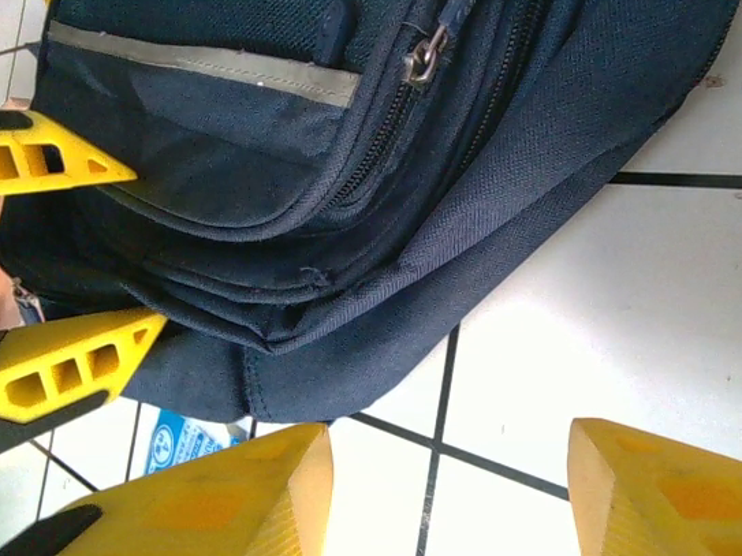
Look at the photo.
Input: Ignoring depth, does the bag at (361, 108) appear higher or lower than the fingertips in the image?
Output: Higher
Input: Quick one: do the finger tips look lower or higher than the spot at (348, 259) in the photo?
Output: Lower
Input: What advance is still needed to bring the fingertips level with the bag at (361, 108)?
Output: About 75 millimeters
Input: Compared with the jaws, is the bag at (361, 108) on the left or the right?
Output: Left
